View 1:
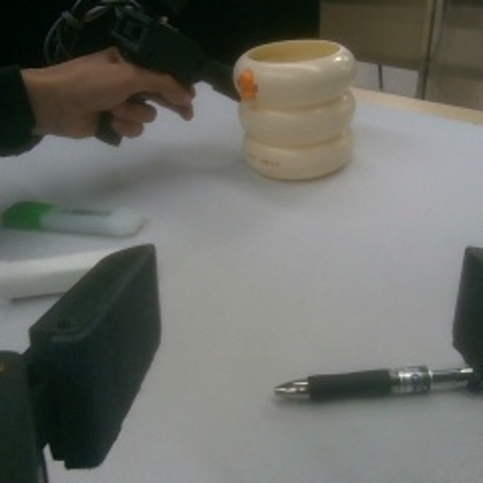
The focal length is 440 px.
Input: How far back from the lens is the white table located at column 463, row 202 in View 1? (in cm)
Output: Around 34.0cm
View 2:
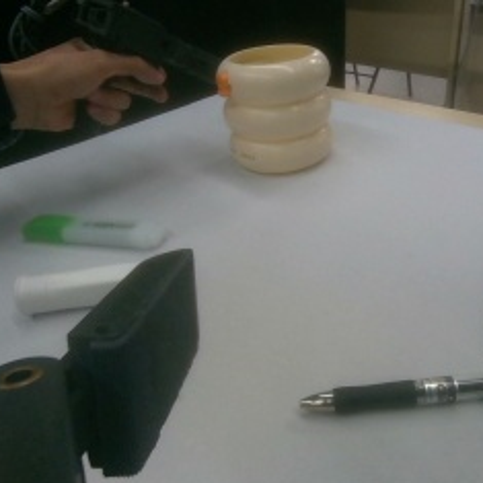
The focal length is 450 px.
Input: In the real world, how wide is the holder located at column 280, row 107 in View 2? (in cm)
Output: Around 9.5cm
